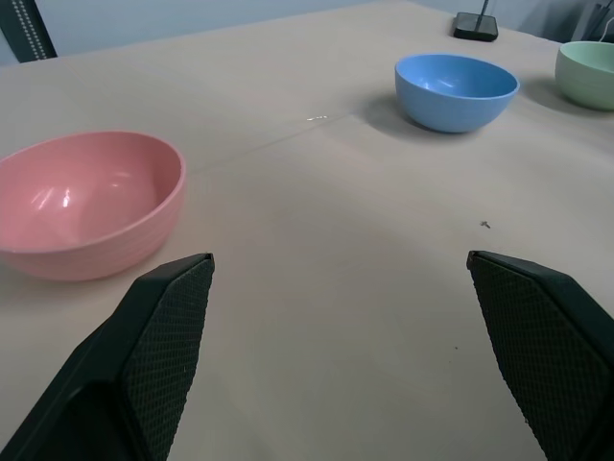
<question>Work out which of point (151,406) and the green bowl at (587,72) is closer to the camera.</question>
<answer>point (151,406)</answer>
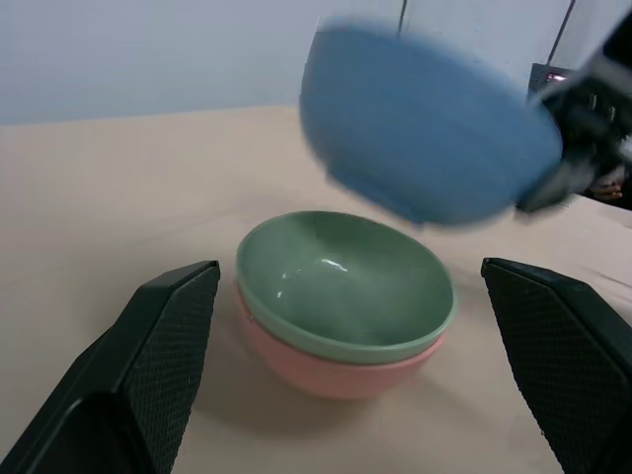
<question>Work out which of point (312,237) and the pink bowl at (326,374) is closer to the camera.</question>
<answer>the pink bowl at (326,374)</answer>
